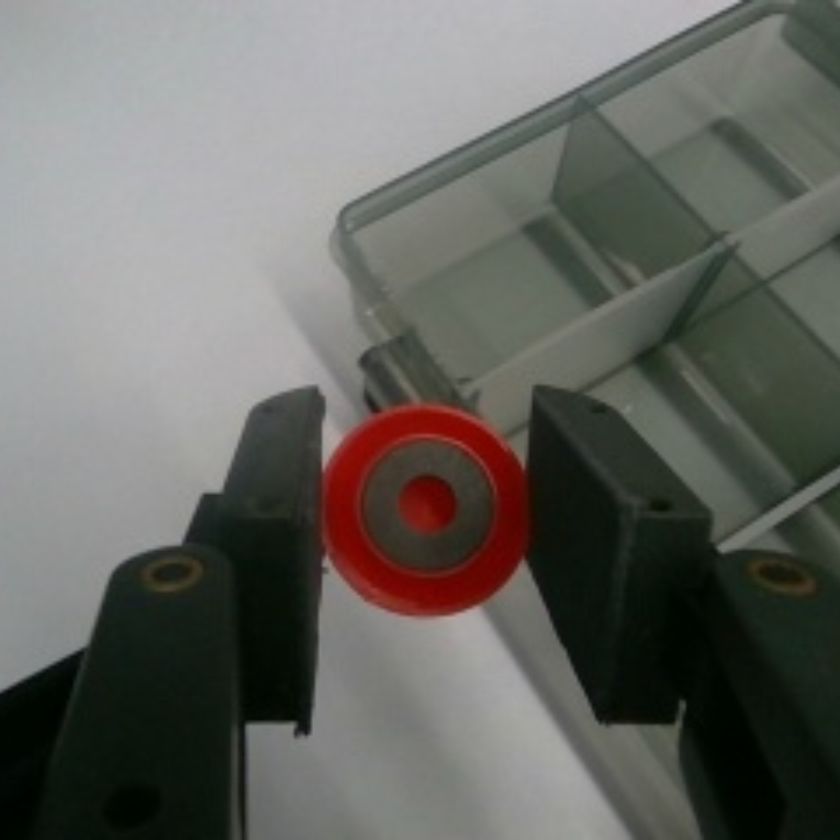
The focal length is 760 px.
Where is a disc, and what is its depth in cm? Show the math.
Location: (425, 481)
Opposite edges: (425, 407), (425, 614)
Apparent span = 614 - 407 = 207 px
Physical span ≈ 2.4 cm
Distance from the camera = focal length · physical span / apparent span = 760 · 2.4 / 207 = 8.8 cm
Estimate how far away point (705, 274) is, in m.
0.156
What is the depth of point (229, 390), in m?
0.191
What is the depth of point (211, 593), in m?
0.065
